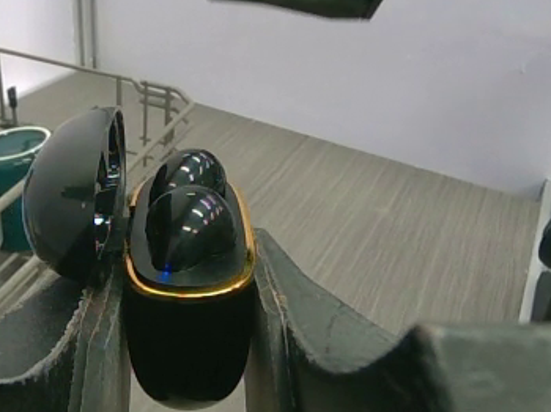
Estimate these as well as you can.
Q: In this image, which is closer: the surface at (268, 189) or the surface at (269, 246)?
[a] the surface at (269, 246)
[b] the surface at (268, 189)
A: [a] the surface at (269, 246)
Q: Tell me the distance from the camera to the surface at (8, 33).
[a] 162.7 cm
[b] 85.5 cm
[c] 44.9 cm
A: [b] 85.5 cm
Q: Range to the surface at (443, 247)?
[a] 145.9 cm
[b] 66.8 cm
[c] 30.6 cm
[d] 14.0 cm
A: [b] 66.8 cm
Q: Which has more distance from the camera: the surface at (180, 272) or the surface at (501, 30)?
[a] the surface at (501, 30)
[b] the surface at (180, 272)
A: [a] the surface at (501, 30)
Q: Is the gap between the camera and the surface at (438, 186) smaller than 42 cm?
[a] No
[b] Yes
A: [a] No
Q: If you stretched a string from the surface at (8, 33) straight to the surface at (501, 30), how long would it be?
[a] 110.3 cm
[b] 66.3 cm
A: [b] 66.3 cm
